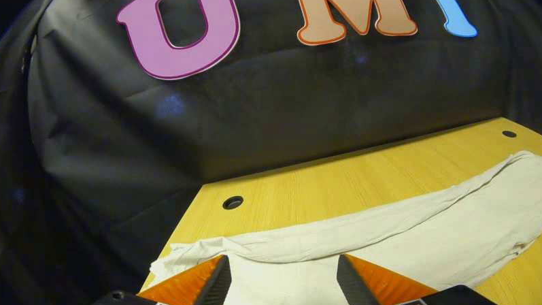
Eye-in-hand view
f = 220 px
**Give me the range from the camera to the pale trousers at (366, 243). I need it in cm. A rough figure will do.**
26

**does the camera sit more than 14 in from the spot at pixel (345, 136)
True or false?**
True

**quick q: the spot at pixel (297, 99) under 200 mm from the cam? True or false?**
False

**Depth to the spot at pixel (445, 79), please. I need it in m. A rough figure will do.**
0.42

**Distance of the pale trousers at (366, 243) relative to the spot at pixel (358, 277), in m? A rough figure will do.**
0.19

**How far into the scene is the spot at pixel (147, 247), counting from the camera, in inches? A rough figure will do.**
24

